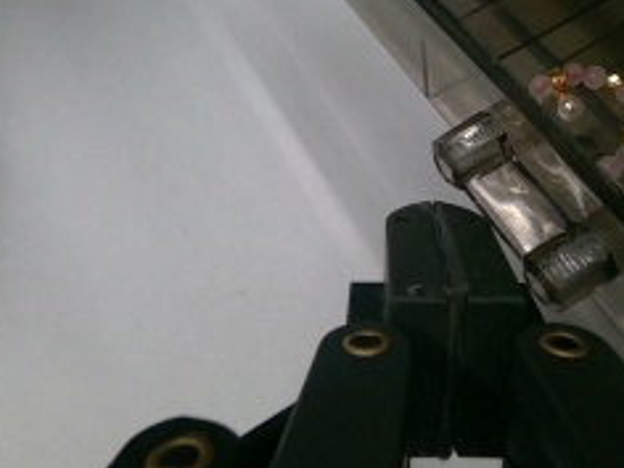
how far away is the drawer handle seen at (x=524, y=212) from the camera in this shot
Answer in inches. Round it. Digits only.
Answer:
3
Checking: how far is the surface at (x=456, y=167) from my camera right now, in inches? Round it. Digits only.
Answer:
4
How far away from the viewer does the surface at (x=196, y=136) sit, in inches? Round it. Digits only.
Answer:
7
